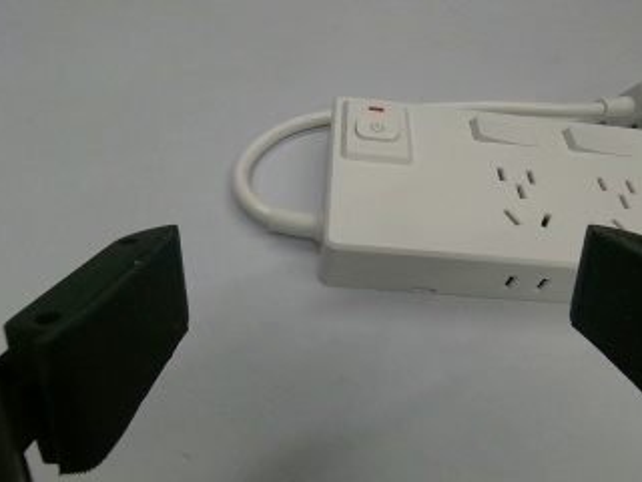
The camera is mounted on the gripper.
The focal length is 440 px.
greater camera distance (the point at (438, 422), the point at (115, 380)): point at (438, 422)
the point at (338, 103) distance from the point at (113, 181) (centimetres): 10.4
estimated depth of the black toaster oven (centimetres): not in frame
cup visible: N
